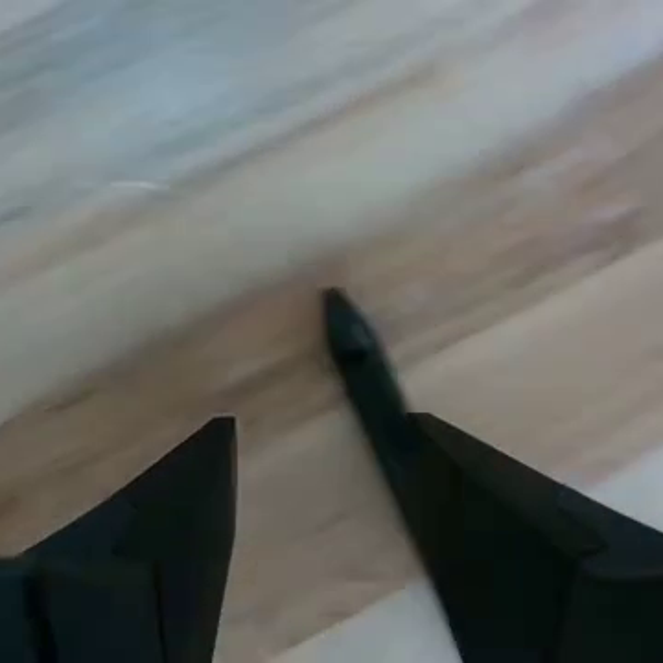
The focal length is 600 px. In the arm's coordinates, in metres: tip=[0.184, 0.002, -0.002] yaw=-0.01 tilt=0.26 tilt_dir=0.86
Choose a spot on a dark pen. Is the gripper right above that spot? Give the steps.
Dark pen: at (369, 376)
Where the gripper would land: (305, 423)
Offset right in the picture: about 0.012 m
Offset up in the picture: about 0.009 m
Picture right, in the arm's axes = (cos(yaw), sin(yaw)) = (cos(-0.01), sin(-0.01)) = (1.000, -0.010)
Picture up, in the arm's axes = (-sin(yaw), cos(yaw)) = (0.010, 1.000)
Move = offset right * picture right + offset up * picture up = 0.012 * (1.000, -0.010) + 0.009 * (0.010, 1.000) = (0.012, 0.009) m
Goal = tip + move = (0.184, 0.002) + (0.012, 0.009) = (0.196, 0.011) m
Length of the move = sqrt(0.012^2 + 0.009^2) = 0.015 m
Lined up (within 0.02 m)? 0.015 < 0.02, so yes
